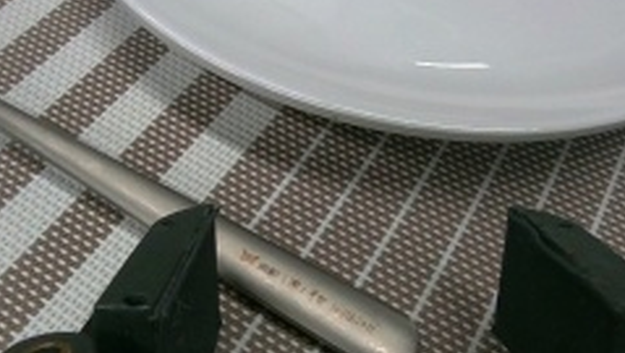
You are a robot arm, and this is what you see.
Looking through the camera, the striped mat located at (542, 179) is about 5.2 in away.
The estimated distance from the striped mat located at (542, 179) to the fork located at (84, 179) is 4.1 in.
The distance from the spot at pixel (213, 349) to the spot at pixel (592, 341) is 2.4 in.
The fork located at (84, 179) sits 4.8 in from the camera.
